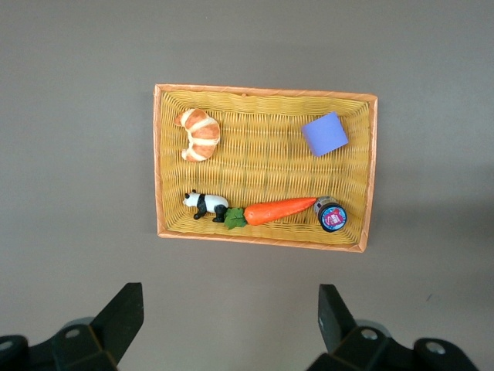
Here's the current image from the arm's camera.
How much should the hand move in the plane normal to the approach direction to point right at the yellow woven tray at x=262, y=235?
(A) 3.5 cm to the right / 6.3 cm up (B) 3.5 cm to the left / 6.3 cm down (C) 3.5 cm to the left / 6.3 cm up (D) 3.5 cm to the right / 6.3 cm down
(D)
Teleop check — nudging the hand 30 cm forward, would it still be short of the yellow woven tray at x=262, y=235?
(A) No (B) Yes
(B)
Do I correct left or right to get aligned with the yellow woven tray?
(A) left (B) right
(B)
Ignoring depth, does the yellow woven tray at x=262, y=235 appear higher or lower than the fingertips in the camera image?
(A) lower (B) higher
(B)
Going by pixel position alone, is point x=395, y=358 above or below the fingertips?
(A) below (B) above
(A)
